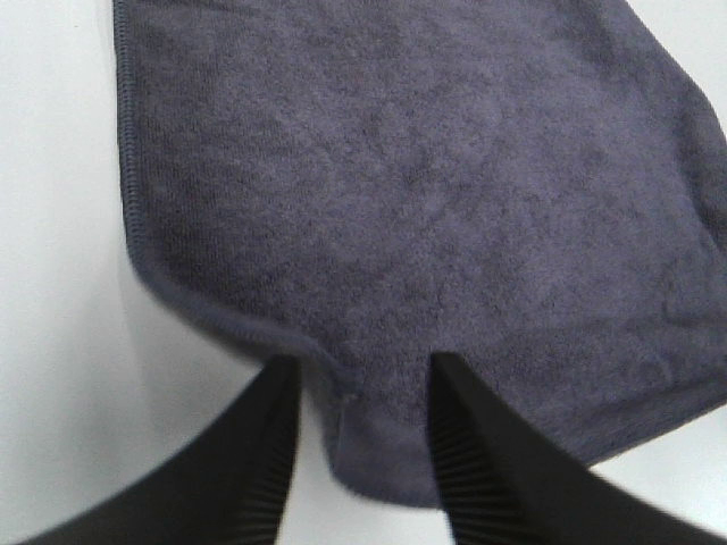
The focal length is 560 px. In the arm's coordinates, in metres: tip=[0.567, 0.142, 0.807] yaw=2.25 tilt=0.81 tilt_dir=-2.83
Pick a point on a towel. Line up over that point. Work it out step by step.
Towel: pixel (398, 204)
Where the gripper would land: (273, 420)
Offset right in the picture ≈ 0.049 m
Offset up in the picture ≈ 0.091 m
Picture right, in the arm's axes = (cos(yaw), sin(yaw)) = (cos(2.25), sin(2.25)) = (-0.628, 0.778)
Picture up, in the arm's axes = (-sin(yaw), cos(yaw)) = (-0.778, -0.628)
Move = offset right × picture right + offset up × picture up = 0.049 × (-0.628, 0.778) + 0.091 × (-0.778, -0.628) = (-0.102, -0.019) m
New position = tip + move = (0.567, 0.142) + (-0.102, -0.019) = (0.465, 0.123) m
Length of the move = √((-0.102)² + (-0.019)²) = 0.104 m
Lined up already (within 0.02 m)? 0.104 ≥ 0.02, so no
